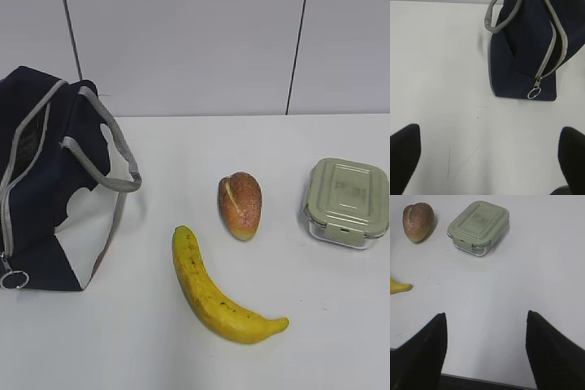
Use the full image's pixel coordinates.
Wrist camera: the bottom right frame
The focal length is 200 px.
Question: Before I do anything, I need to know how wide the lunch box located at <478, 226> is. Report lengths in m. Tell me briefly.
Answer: 0.140m, roughly.

